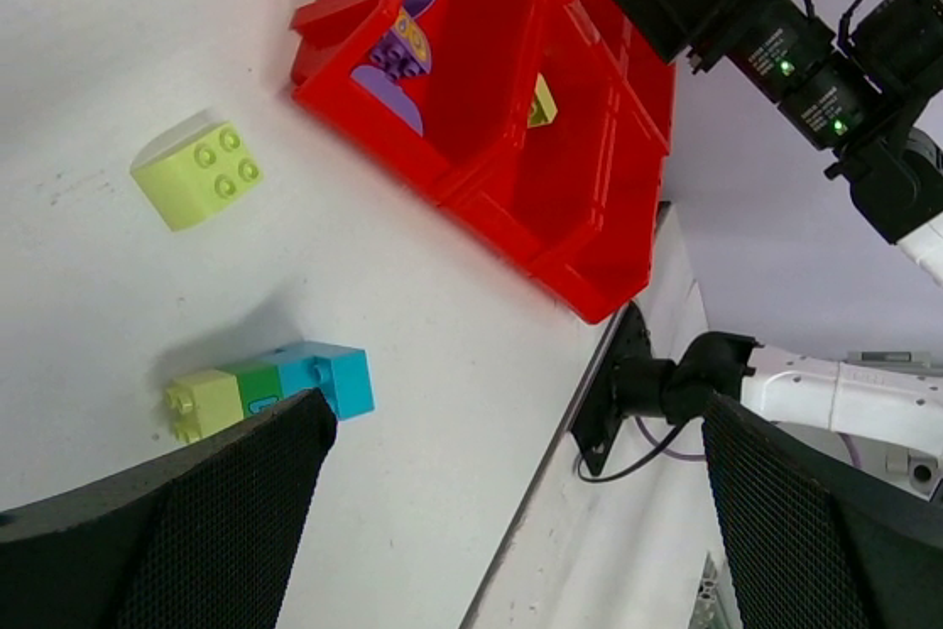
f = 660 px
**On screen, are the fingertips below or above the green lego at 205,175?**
Below.

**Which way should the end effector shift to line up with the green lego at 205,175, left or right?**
left

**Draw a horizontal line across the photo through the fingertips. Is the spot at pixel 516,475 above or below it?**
Below.

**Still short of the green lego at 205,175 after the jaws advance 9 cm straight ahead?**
Yes.

